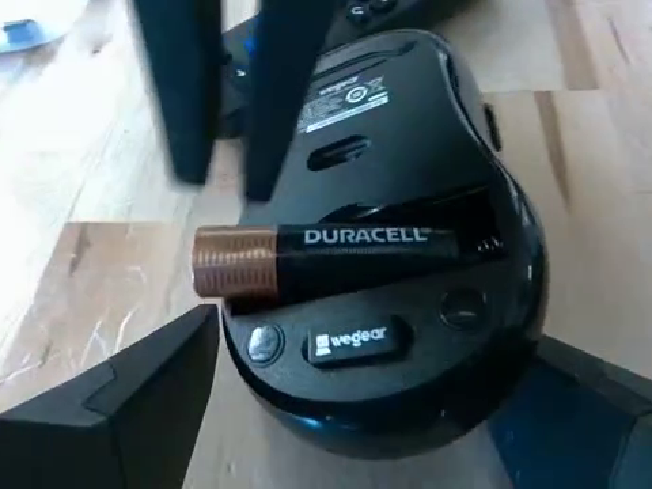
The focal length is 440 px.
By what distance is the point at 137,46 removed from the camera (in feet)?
0.626

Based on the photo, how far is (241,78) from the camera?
0.482 feet

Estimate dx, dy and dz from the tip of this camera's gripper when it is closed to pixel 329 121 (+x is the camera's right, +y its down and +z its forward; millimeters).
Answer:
(-2, -51, 2)

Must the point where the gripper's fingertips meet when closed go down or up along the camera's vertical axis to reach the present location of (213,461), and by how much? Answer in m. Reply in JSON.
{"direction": "down", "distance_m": 0.032}

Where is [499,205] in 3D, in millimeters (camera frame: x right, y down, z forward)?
(31, -7, 83)

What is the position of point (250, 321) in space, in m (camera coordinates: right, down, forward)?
(-0.016, 0.016, 0.090)

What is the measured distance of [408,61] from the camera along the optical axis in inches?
4.45

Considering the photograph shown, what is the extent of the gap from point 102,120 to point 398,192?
0.440 ft

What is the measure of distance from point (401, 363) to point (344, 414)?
0.013m

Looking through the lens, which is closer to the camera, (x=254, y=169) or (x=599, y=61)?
(x=254, y=169)

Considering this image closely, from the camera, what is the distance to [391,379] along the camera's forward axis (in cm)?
7.5

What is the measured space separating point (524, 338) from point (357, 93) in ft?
0.235

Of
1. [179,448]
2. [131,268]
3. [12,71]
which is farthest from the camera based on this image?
[12,71]

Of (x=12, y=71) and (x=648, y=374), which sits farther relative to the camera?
(x=12, y=71)

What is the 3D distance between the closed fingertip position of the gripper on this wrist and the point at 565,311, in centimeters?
5.8

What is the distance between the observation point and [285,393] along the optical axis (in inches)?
3.17

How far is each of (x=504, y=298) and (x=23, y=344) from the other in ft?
0.428

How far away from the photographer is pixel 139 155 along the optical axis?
157 millimetres

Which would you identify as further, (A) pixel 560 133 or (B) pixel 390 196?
(A) pixel 560 133

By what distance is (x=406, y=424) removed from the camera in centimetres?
7.5

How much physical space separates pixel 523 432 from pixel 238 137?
0.405ft

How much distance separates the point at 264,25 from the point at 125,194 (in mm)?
108

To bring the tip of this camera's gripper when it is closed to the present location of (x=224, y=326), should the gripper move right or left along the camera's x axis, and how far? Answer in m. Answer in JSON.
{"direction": "left", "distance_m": 0.024}

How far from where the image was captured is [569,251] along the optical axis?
12.3 centimetres

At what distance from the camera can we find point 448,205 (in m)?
0.087

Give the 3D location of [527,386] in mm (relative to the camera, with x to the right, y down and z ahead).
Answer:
(36, 26, 81)

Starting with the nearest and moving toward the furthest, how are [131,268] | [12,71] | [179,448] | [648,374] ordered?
[179,448], [648,374], [131,268], [12,71]
